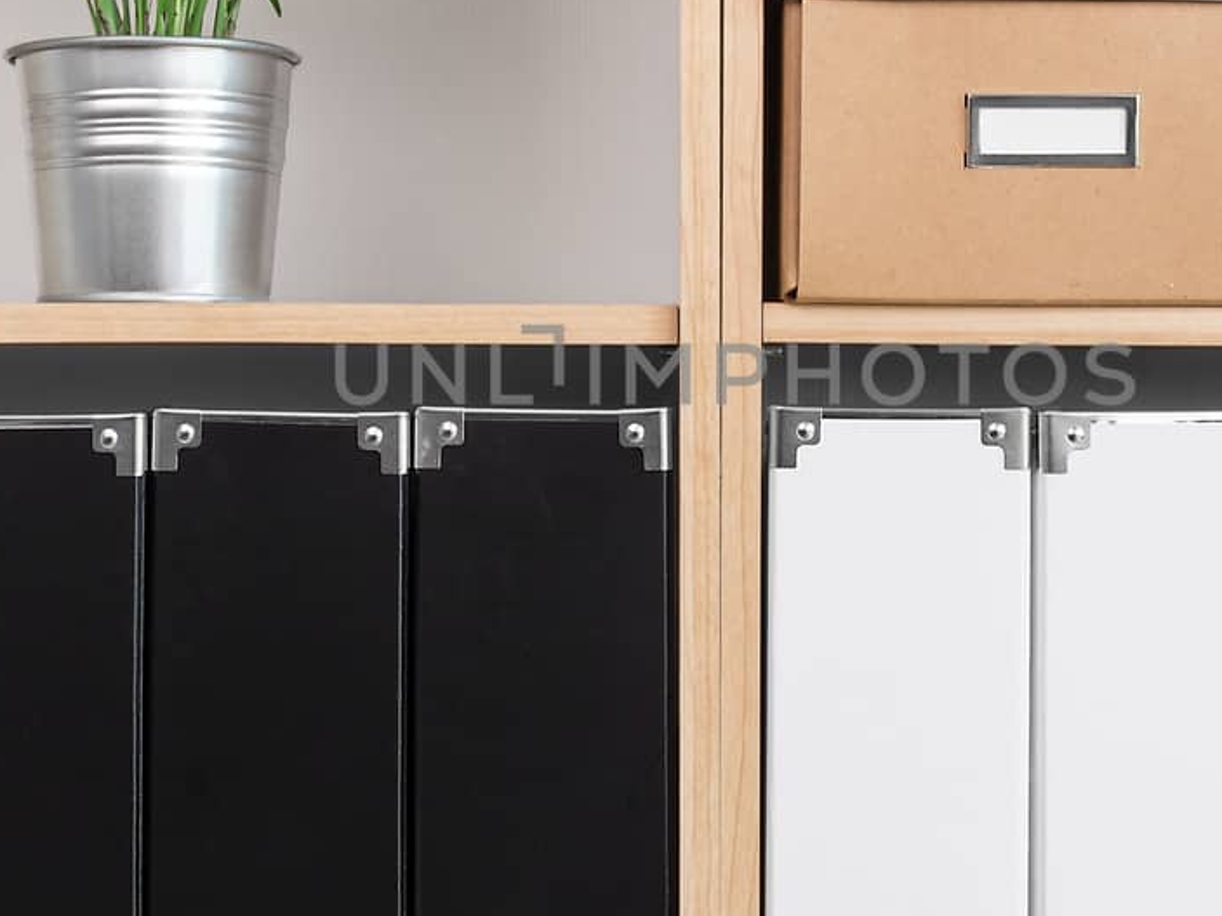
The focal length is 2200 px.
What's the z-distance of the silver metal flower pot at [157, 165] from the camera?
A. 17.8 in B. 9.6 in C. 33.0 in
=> C. 33.0 in
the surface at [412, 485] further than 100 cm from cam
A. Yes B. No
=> B. No
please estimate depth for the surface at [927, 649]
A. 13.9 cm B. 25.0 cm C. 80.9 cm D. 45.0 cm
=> C. 80.9 cm
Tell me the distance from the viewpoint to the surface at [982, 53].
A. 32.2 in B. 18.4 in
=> A. 32.2 in
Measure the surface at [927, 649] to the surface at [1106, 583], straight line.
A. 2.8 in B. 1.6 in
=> A. 2.8 in
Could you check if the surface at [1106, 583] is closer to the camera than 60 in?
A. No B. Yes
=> B. Yes
